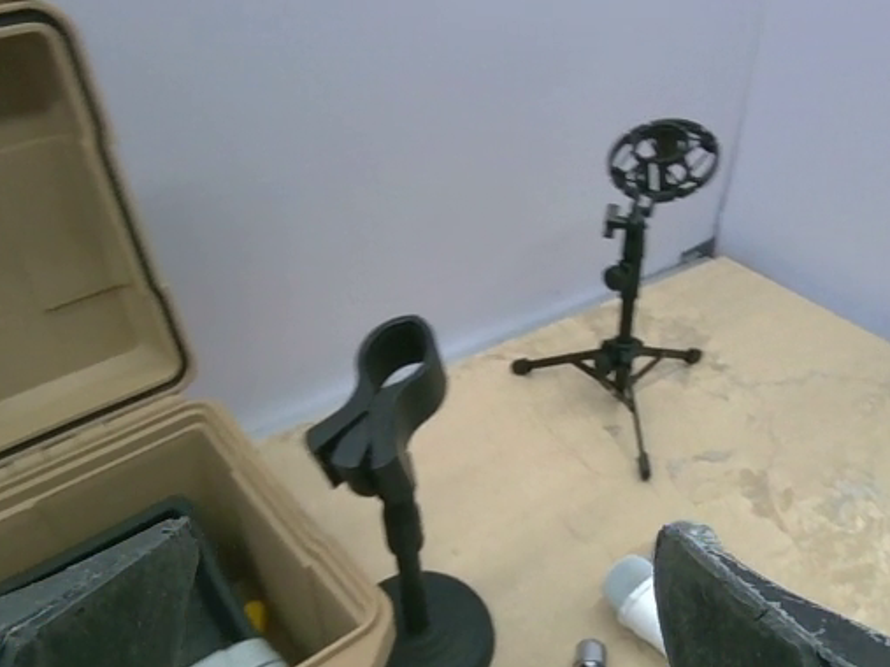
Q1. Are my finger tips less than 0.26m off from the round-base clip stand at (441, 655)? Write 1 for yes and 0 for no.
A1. 0

